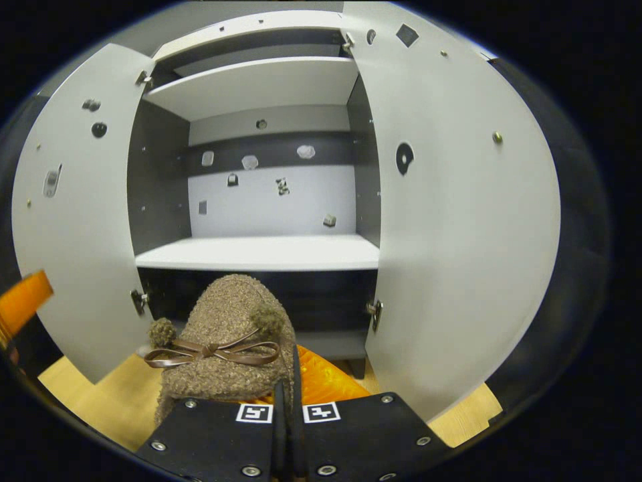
The distance from the camera to the point at <386, 165> is 0.273 metres.
The fuzzy brown shoe seen at <230, 335> is at a depth of 0.116 metres.
Looking through the camera, the point at <121, 339> is about 0.227 metres away.
In the depth comparison of the point at <174, 373> and the point at <253, 112>, the closer one is the point at <174, 373>.
Of the point at <224, 193> and the point at <388, 161>, the one farther from the camera is the point at <224, 193>.
The camera is separated from the point at <285, 306> by 0.521 metres.
